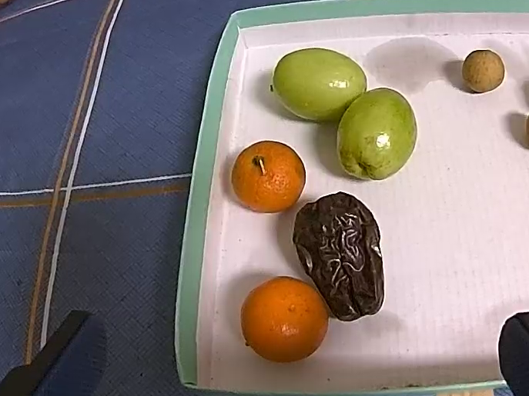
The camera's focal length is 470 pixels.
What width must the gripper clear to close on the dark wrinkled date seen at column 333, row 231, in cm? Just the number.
3.3
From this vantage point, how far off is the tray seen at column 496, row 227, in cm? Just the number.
21.7
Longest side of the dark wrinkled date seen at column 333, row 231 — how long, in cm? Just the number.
5.3
